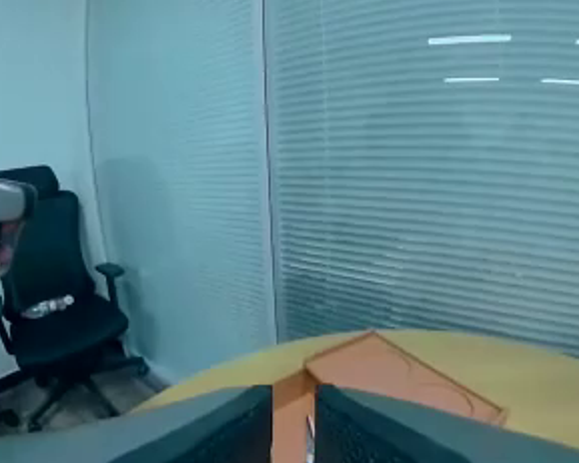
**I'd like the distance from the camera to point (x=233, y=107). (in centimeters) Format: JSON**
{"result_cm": 80.7}

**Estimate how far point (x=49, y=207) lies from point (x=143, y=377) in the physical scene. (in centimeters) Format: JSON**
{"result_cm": 100.0}

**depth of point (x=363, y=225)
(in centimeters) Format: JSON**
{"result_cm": 69.4}

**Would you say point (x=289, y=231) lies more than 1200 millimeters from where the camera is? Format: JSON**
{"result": false}

